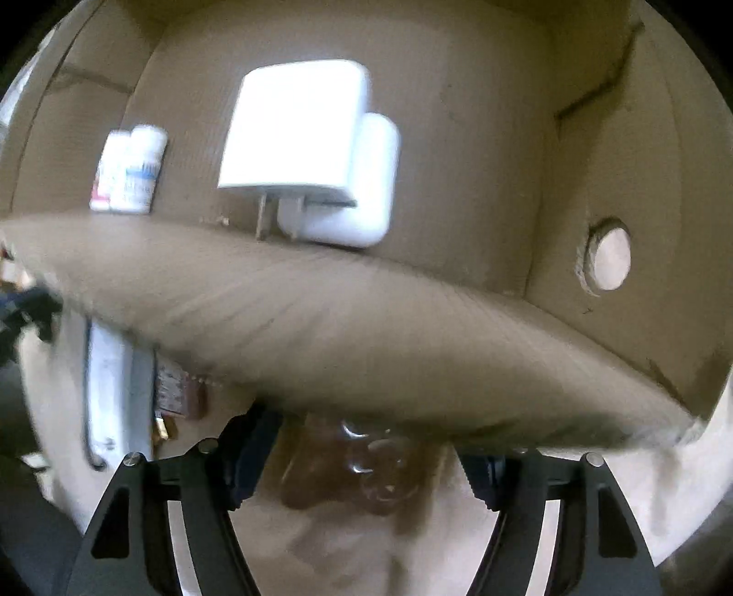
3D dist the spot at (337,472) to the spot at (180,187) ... 16.1 centimetres
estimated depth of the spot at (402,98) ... 10.3 centimetres
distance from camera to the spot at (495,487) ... 6.1 centimetres
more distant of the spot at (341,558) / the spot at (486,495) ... the spot at (341,558)
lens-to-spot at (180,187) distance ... 11.4 centimetres
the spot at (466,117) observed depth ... 10.4 centimetres
